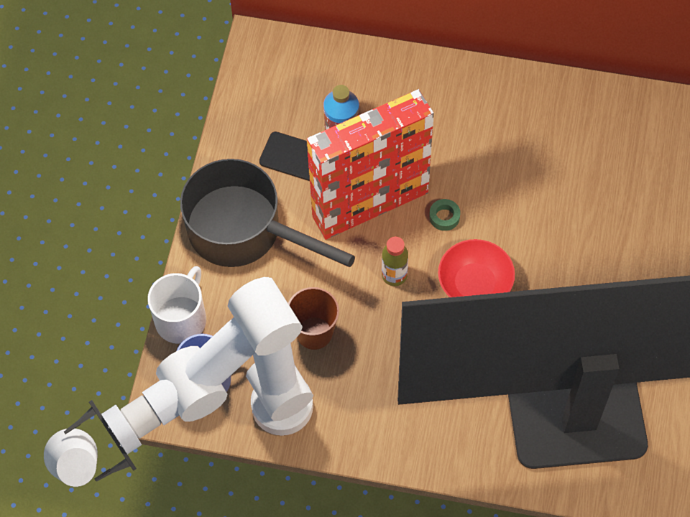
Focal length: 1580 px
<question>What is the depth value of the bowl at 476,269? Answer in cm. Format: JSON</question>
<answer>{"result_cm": 280}</answer>
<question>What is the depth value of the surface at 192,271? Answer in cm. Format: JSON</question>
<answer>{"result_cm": 272}</answer>
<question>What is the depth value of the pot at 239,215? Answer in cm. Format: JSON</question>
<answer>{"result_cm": 285}</answer>
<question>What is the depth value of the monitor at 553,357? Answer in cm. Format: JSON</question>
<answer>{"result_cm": 242}</answer>
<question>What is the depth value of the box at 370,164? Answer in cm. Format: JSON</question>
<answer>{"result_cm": 267}</answer>
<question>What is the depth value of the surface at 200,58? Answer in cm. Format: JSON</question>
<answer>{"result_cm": 407}</answer>
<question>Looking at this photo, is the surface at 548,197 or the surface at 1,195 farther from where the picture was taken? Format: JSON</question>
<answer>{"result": "surface at 1,195"}</answer>
